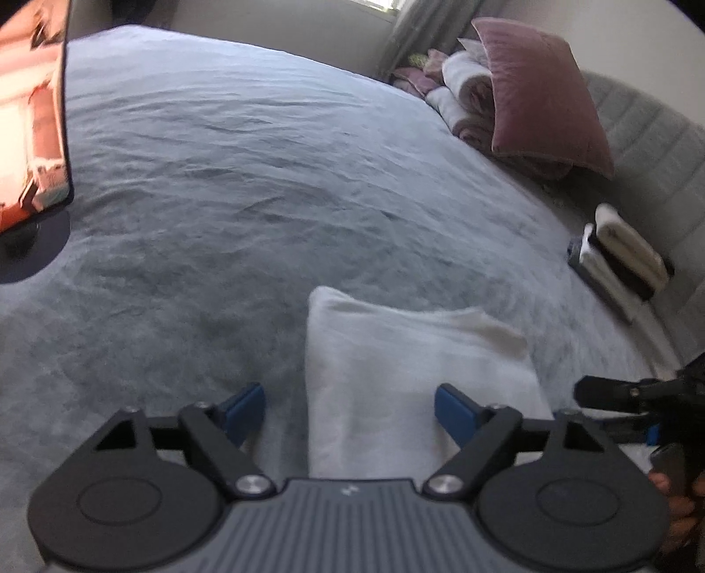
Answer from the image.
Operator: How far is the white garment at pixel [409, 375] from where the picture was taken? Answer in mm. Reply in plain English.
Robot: The camera sees the white garment at pixel [409, 375] at a depth of 164mm.
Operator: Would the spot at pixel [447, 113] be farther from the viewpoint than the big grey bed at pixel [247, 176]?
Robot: Yep.
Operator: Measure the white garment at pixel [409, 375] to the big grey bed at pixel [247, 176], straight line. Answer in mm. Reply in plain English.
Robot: The direct distance between the white garment at pixel [409, 375] and the big grey bed at pixel [247, 176] works out to 226mm.
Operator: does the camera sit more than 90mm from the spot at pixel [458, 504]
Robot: Nope.
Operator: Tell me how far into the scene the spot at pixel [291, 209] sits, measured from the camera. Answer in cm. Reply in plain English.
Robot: From the lens, the spot at pixel [291, 209] is about 26.2cm away.
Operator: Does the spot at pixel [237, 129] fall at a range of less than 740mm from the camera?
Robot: Yep.
